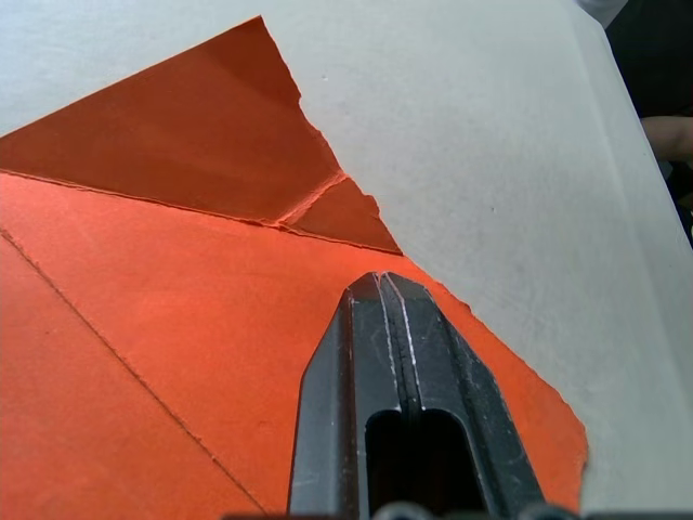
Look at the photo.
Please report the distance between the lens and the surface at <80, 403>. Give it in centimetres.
Maybe 7.9 centimetres.
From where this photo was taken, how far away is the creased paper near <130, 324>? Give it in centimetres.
The creased paper near <130, 324> sits about 8.8 centimetres away.
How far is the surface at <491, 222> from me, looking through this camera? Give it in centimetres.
15.9 centimetres.
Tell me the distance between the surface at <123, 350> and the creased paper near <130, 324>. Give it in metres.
approx 0.006 metres
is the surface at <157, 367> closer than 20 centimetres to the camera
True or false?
True.
